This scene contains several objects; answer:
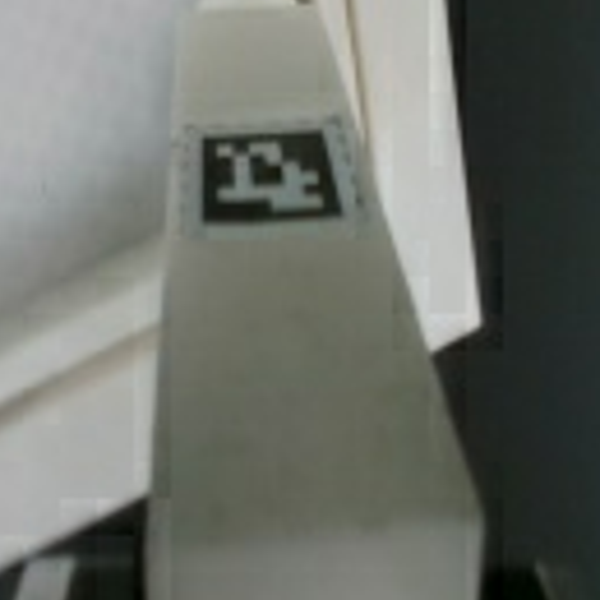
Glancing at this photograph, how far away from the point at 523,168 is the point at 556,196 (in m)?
0.011

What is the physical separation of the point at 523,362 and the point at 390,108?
75 mm

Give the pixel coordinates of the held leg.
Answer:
[293,417]

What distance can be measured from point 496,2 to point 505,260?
0.141 ft

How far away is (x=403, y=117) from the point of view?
180 millimetres

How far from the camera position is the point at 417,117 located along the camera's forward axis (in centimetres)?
18.0

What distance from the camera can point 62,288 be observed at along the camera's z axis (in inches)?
7.89

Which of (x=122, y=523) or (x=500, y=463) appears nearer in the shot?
(x=122, y=523)

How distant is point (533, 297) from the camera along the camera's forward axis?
8.77 inches

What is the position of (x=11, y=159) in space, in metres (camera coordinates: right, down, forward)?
(-0.080, -0.022, 0.197)

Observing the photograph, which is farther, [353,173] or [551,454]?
[551,454]

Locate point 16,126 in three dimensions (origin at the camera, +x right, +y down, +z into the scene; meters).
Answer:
(-0.078, -0.027, 0.196)

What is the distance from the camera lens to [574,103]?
0.214m

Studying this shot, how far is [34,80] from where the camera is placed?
0.194 metres

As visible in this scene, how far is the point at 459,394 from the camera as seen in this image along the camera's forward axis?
0.741 ft

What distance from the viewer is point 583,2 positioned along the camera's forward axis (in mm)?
209
